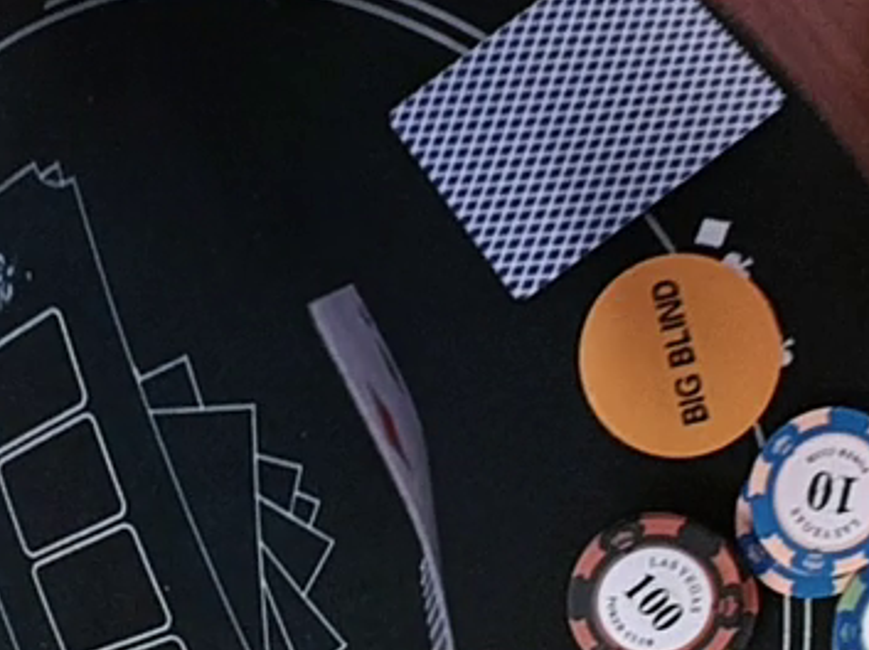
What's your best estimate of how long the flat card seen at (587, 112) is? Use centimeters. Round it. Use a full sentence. The real-world length of the flat card seen at (587, 112) comes to approximately 9 centimeters.
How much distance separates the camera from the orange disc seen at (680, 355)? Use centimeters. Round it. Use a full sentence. The camera sees the orange disc seen at (680, 355) at a depth of 19 centimeters.
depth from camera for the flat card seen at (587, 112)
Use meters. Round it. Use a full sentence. The camera sees the flat card seen at (587, 112) at a depth of 0.21 meters.
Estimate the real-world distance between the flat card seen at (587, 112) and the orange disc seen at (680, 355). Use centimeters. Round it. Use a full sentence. Measured in 3D, the distance from the flat card seen at (587, 112) to the orange disc seen at (680, 355) is 7 centimeters.
